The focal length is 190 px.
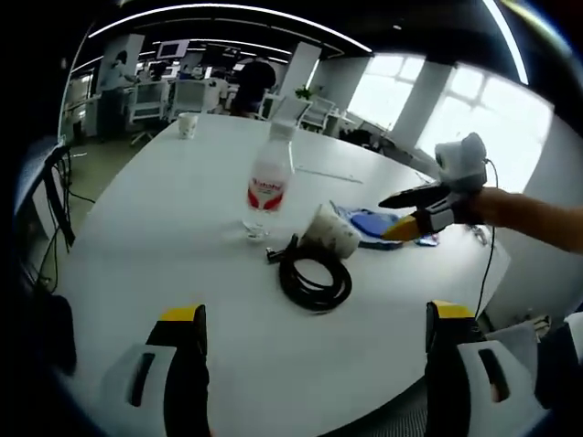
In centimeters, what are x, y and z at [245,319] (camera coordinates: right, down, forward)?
(-5.5, 11.5, 19.8)

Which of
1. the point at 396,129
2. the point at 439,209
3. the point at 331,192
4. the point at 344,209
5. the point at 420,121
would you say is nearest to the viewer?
the point at 439,209

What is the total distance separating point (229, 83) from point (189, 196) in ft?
9.197

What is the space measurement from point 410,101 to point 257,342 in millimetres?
3655

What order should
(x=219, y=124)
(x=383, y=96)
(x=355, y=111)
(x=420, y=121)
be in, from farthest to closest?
(x=355, y=111)
(x=383, y=96)
(x=420, y=121)
(x=219, y=124)

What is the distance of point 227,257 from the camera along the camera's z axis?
0.260 m

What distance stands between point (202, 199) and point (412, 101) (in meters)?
3.507

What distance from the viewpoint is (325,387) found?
14.9 centimetres

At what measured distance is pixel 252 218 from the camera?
0.272 metres

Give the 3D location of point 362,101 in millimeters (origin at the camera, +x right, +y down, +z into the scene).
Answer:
(1513, -2612, 3524)

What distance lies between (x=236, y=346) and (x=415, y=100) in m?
3.628

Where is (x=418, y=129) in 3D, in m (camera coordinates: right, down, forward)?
(1.917, -1.409, 2.283)

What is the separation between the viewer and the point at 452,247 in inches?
19.86

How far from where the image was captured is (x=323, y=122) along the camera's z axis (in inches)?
122.43

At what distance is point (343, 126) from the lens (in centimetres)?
301.5

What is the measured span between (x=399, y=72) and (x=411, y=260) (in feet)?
13.274

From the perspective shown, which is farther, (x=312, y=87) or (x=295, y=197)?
(x=312, y=87)

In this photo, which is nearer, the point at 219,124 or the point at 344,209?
the point at 344,209

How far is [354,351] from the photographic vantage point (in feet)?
0.629

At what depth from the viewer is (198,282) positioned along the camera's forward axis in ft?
0.703

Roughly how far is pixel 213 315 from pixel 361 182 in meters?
0.617

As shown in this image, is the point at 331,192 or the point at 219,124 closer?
the point at 331,192

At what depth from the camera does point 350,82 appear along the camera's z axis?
3.875 m
